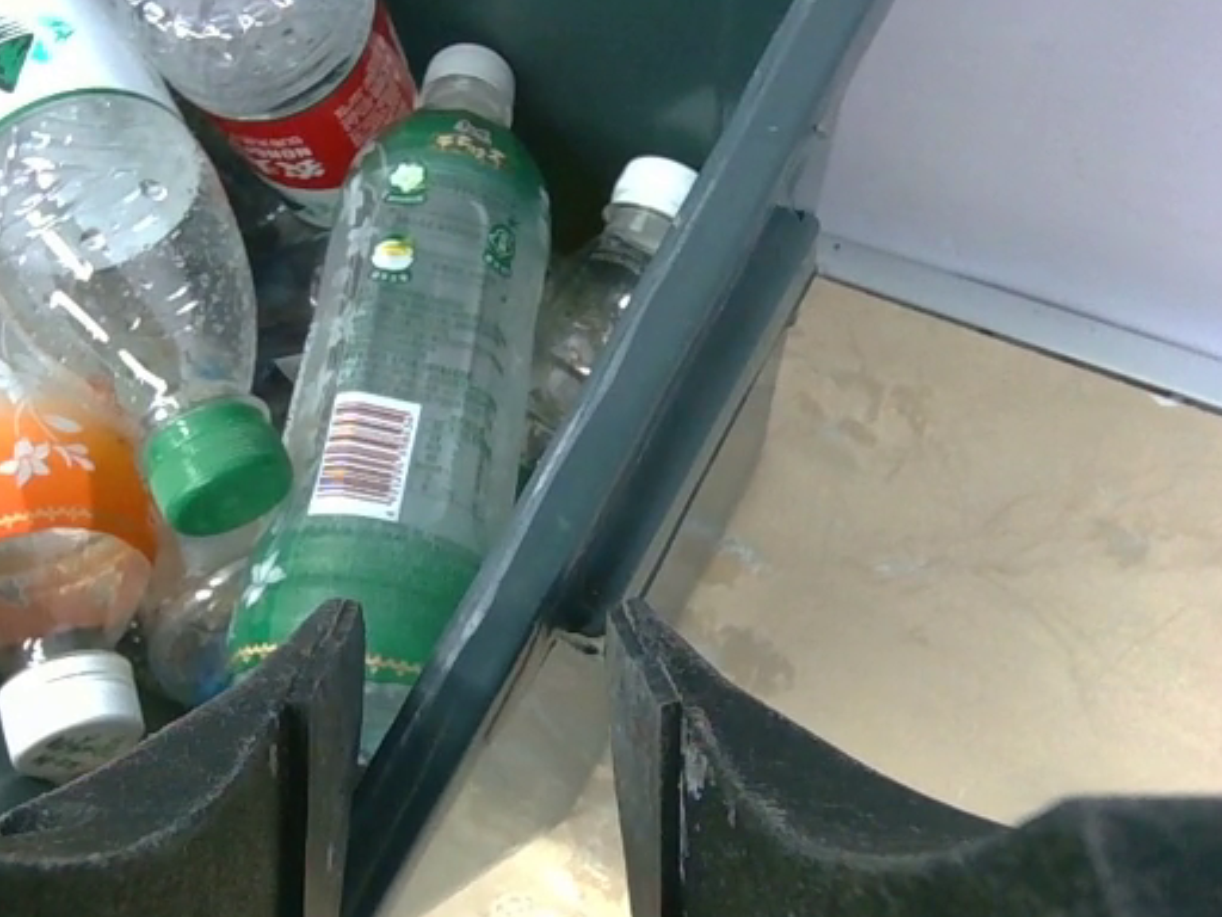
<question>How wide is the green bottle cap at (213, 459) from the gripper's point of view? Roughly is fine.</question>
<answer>Best guess: 0.03 m.</answer>
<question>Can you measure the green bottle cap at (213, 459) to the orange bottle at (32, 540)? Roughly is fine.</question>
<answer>Looks like 0.05 m.</answer>
